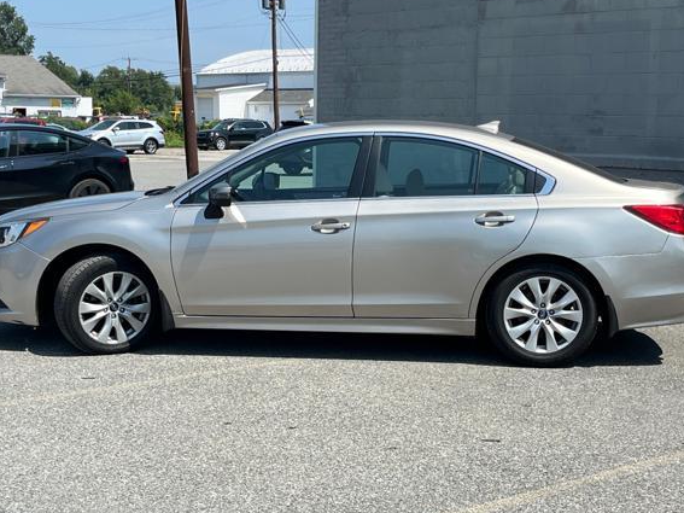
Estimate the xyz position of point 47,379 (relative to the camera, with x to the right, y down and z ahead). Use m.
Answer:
(-1.87, 0.78, 5.91)

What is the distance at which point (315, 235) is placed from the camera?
6156 mm

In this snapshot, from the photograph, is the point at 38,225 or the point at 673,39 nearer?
the point at 38,225

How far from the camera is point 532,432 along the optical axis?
4.93m

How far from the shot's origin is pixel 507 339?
20.0 ft

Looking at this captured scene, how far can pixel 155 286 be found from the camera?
6389mm

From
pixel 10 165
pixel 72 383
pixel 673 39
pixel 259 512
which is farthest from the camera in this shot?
pixel 10 165

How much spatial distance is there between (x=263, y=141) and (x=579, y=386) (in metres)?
2.68

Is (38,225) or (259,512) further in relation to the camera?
(38,225)

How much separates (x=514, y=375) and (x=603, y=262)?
0.93m

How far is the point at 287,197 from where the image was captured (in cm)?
633

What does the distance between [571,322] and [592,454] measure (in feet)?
5.21

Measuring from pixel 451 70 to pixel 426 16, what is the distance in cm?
90

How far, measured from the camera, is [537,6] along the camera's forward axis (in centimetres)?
1183

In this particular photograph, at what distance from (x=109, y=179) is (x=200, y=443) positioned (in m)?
9.77

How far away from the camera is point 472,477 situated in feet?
14.2

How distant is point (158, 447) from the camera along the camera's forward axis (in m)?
4.71

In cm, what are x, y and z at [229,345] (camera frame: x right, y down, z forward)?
(-82, 65, 678)

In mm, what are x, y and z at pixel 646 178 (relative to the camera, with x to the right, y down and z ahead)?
(3616, -933, 11017)

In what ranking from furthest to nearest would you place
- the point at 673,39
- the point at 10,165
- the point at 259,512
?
the point at 10,165 → the point at 673,39 → the point at 259,512

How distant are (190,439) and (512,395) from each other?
1.98 metres

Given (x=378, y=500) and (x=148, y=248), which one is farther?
(x=148, y=248)

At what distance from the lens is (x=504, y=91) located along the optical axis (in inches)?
482
